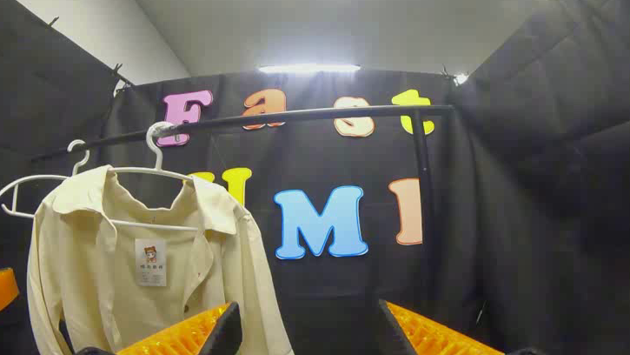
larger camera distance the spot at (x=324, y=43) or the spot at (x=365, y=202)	spot at (x=324, y=43)
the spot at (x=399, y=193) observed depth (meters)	1.08
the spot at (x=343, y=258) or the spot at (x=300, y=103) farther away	spot at (x=300, y=103)
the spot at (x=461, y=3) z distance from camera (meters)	1.62
